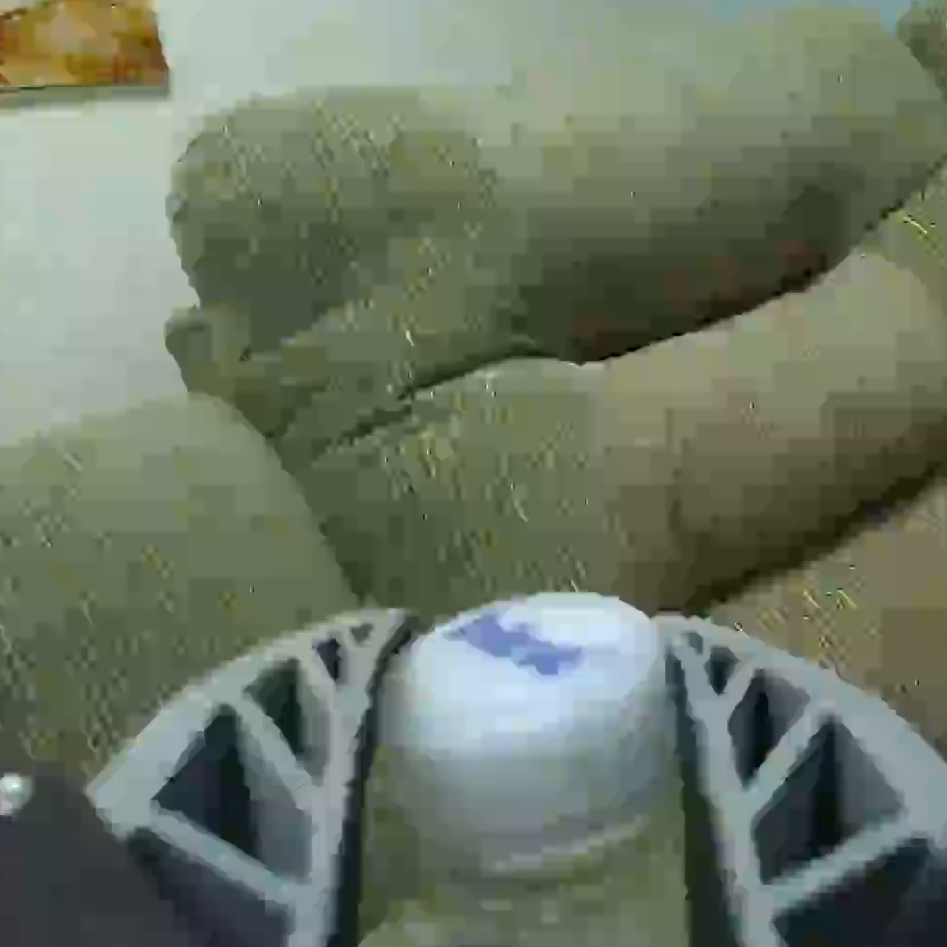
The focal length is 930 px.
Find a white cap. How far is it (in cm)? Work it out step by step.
Pixel: (529, 717)
Opposite edges: (503, 601), (553, 868)
Size in pixels = √((553 - 503)² + (868 - 601)²) = 272 px
Real size ≈ 3.2 cm
Depth = focal length · real size / size in pixels = 930 · 3.2 / 272 = 10.9 cm
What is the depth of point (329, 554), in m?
0.655
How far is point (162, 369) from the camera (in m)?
0.910
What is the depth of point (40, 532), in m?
0.543
